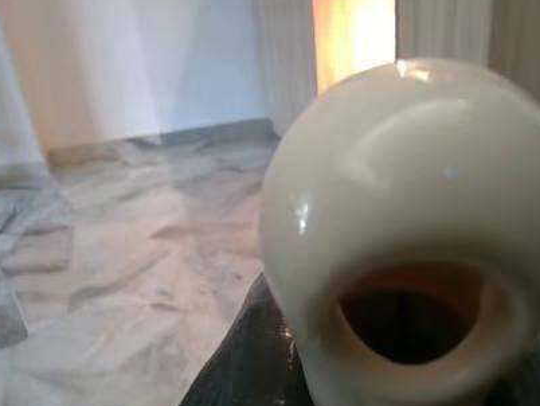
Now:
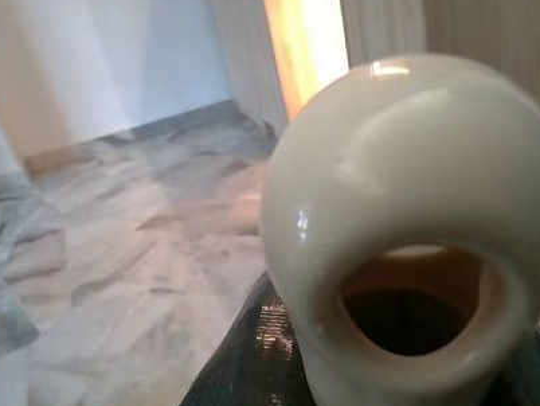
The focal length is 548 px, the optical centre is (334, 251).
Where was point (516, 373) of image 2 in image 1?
on the gripper
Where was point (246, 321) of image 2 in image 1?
on the gripper
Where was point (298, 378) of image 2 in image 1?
on the gripper
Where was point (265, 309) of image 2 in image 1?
on the gripper
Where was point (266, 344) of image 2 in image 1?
on the gripper
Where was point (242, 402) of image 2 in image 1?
on the gripper
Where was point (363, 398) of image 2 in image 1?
on the gripper
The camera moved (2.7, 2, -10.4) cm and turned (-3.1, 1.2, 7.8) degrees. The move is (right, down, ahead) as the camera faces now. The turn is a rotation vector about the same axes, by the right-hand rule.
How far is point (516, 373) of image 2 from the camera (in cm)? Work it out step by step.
In image 1: it moves with the camera, so can't triangulate
Depth ≈ 6.7 cm
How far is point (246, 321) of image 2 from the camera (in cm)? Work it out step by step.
In image 1: it moves with the camera, so can't triangulate
Depth ≈ 6.9 cm
